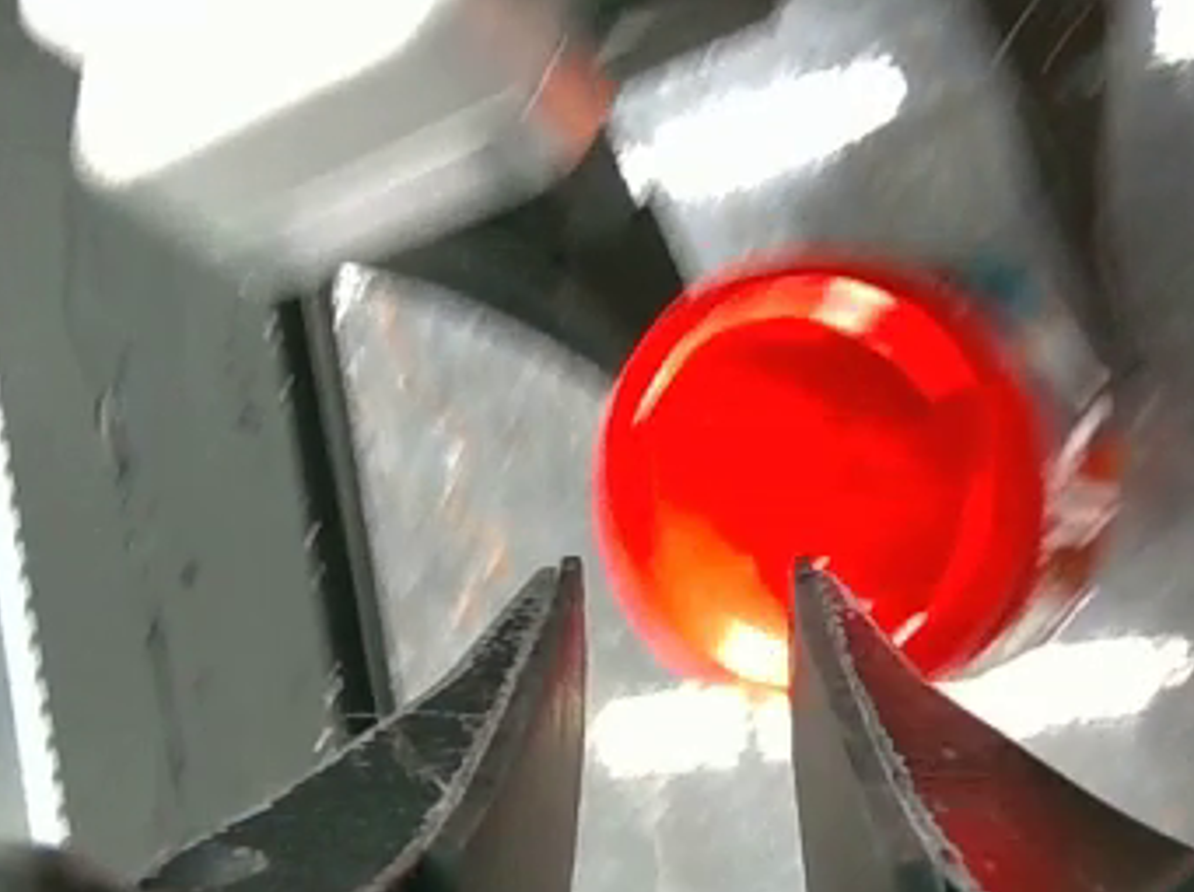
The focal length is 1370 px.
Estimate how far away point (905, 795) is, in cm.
8.8
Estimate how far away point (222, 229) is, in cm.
12.4
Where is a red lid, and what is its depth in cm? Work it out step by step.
Position in the image: (824, 414)
Endpoints: (595, 485), (1043, 455)
Size in the image = √((1043 − 595)² + (485 − 455)²) = 449 px
Physical size ≈ 6.2 cm
Distance = focal length × physical size / size in the image = 1370 × 6.2 / 449 = 18.9 cm
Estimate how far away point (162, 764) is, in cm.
40.8
